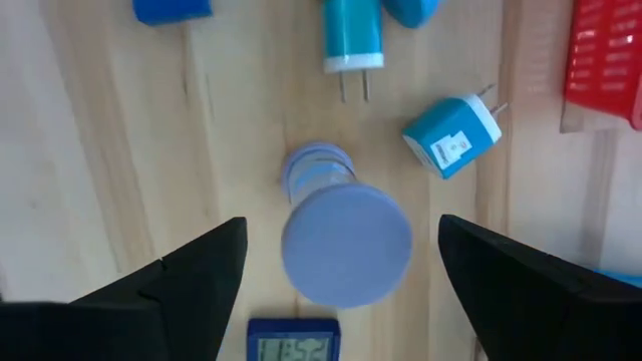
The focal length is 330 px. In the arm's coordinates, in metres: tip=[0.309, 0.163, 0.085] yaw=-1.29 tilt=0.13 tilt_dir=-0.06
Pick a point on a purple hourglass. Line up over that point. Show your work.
Purple hourglass: pixel (345, 241)
Where the gripper would land: (351, 233)
Error right in the image ≈ -0.002 m
Error up in the image ≈ -0.003 m
Image right, in the arm's axes = (cos(yaw), sin(yaw)) = (cos(-1.29), sin(-1.29)) = (0.277, -0.961)
Image up, in the arm's axes = (-sin(yaw), cos(yaw)) = (0.961, 0.277)
Move = error right × image right + error up × image up = -0.002 × (0.277, -0.961) + (-0.003) × (0.961, 0.277) = (-0.003, 0.001) m
Target = tip + move = (0.309, 0.163) + (-0.003, 0.001) = (0.306, 0.164) m
Length of the move = √((-0.003)² + 0.001²) = 0.003 m
Lined up already (within 0.02 m)? 0.003 < 0.02, so yes
